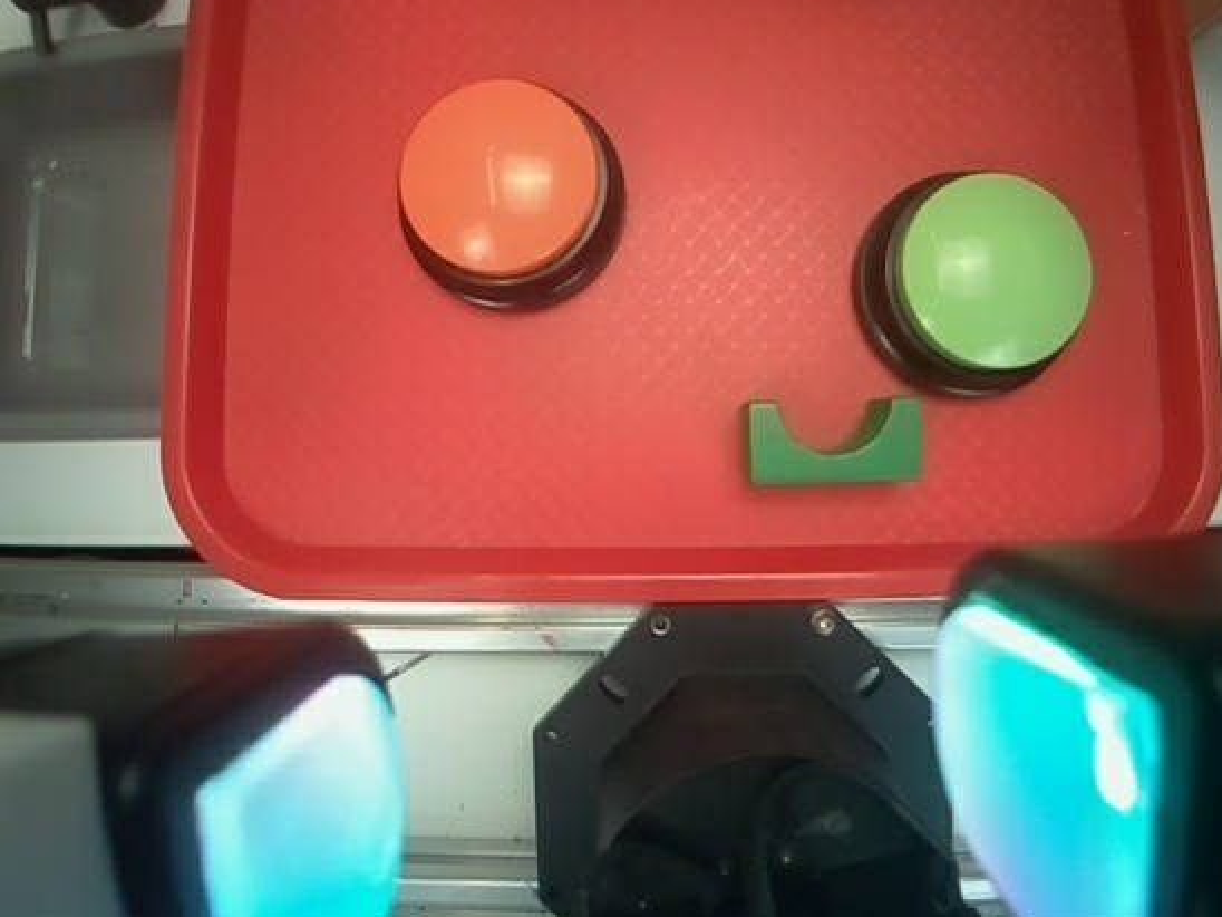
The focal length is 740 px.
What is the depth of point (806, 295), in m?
0.29
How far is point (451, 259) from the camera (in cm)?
26.1
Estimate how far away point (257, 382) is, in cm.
28.5
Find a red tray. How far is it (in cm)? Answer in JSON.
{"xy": [694, 527], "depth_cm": 28.7}
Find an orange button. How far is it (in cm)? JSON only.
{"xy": [505, 179], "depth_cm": 25.9}
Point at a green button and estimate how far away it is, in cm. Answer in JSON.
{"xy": [988, 271], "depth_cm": 25.8}
